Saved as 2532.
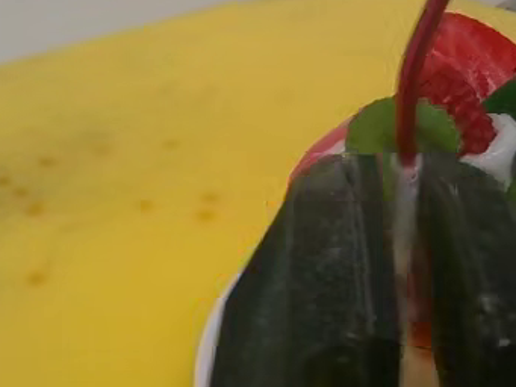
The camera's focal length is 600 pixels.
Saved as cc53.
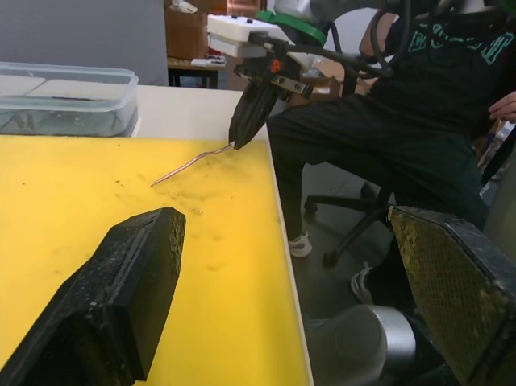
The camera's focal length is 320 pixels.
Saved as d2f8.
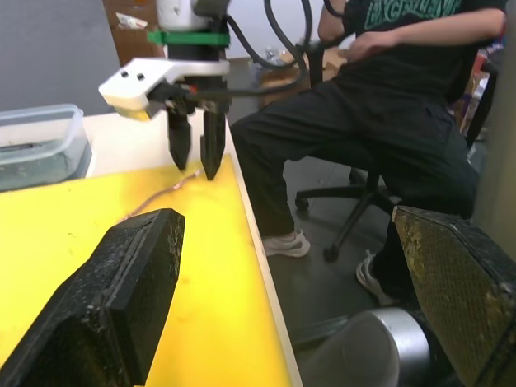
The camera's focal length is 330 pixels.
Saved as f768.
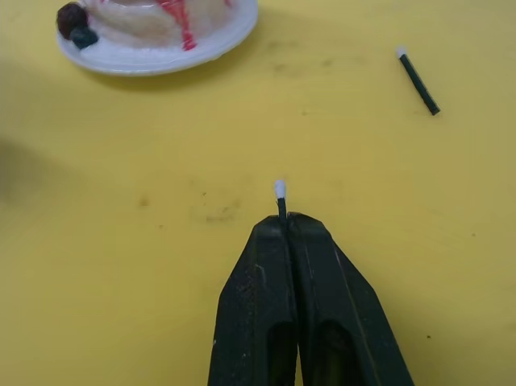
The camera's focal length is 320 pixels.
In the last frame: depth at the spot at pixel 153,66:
15.9 centimeters
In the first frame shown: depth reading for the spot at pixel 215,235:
21.1 centimeters
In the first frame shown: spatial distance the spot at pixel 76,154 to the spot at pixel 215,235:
7.7 centimeters
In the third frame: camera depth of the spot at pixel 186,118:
32.3 centimeters
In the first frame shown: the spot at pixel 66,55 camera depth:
33.2 centimeters
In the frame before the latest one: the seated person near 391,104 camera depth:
94.7 centimeters
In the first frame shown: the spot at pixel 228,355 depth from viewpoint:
6.4 centimeters
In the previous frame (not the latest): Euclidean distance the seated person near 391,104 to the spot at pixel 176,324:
92.7 centimeters
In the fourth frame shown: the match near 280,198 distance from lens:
11.0 centimeters
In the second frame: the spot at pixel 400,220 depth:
9.6 centimeters
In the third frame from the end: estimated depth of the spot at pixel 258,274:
23.4 centimeters
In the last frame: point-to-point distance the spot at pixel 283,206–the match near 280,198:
0.9 centimeters
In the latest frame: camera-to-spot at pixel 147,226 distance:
11.9 centimeters
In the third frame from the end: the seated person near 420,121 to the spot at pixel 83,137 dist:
90.3 centimeters
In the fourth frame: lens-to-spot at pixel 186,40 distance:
16.5 centimeters
